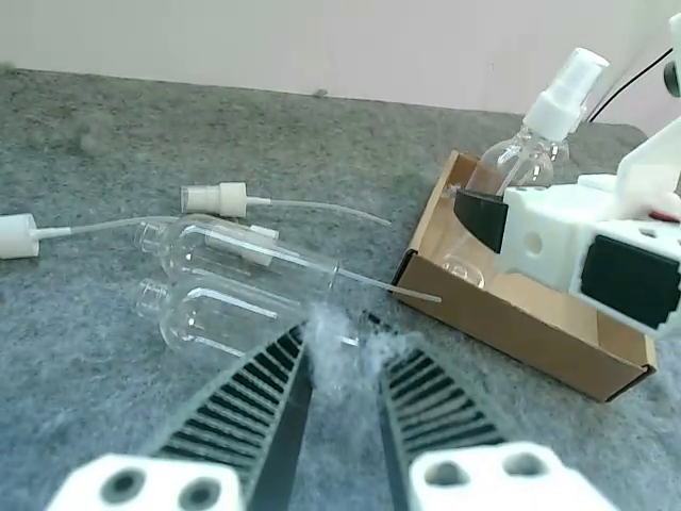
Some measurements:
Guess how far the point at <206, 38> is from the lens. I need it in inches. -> 16.5
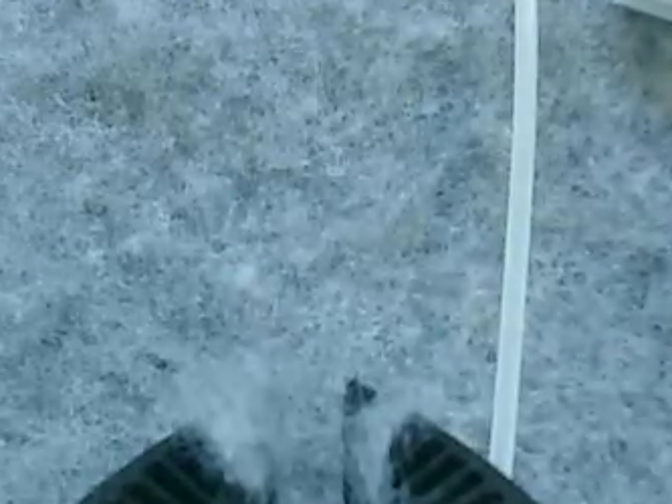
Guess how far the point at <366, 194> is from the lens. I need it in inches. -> 5.5
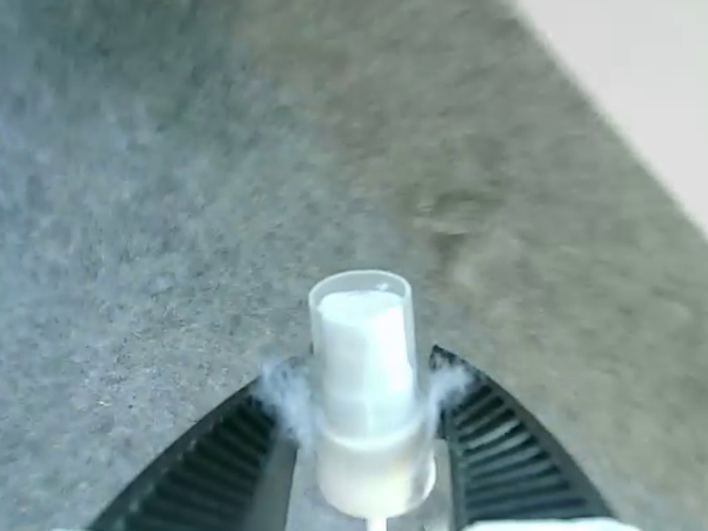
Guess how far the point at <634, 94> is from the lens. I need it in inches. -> 11.5
